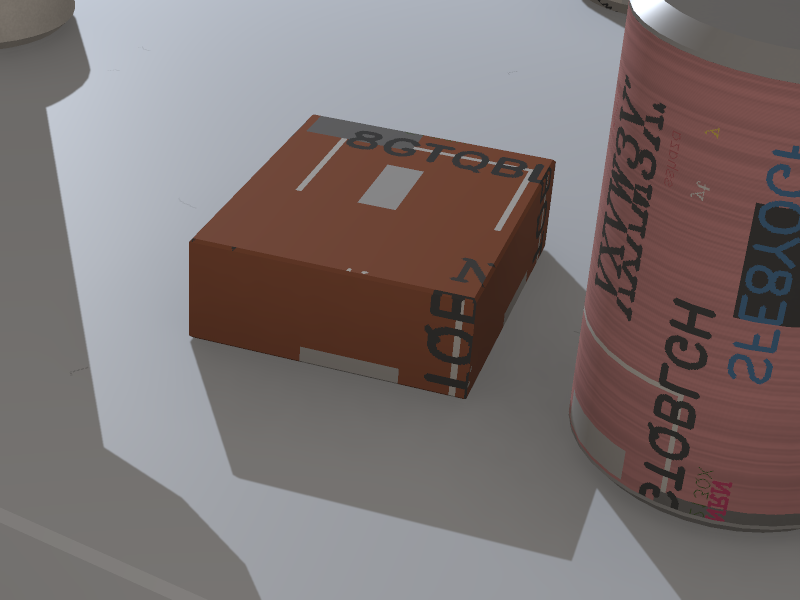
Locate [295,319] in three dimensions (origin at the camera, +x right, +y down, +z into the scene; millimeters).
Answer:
(-26, 5, 378)

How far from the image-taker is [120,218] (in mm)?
445

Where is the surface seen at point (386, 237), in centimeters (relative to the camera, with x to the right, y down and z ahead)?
(-0.3, -1.6, 38.5)

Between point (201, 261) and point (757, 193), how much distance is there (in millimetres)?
145

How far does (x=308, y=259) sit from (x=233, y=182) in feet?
0.349

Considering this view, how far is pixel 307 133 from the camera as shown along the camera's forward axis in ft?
1.433

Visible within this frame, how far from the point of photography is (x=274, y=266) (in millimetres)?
373

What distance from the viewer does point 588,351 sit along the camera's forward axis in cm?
34.4

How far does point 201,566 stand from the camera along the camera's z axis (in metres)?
0.315

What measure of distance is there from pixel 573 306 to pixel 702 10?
0.437 feet

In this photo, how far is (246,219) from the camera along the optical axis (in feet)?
1.273

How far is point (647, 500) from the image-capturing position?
1.107ft

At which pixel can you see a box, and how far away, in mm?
(373, 254), 376 mm

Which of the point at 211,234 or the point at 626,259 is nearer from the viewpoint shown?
the point at 626,259

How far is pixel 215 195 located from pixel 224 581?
176 millimetres

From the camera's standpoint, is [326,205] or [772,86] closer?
[772,86]

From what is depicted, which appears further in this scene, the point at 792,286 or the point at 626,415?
the point at 626,415

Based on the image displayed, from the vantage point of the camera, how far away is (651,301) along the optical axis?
0.318 meters
